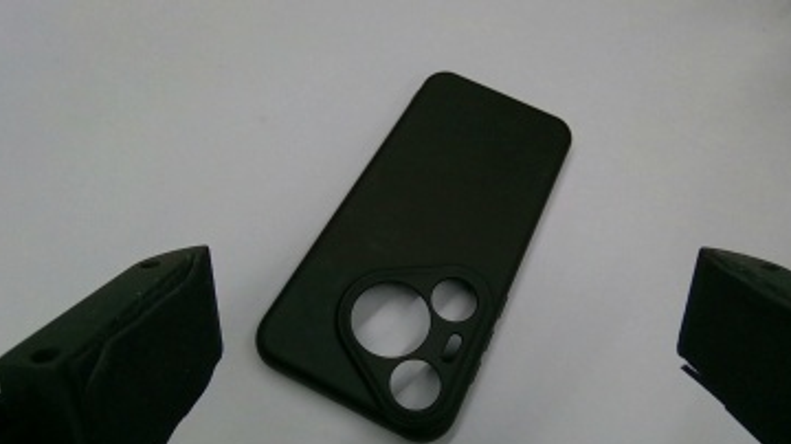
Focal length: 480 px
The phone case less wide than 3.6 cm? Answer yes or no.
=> no
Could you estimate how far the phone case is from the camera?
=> approx. 19.8 cm
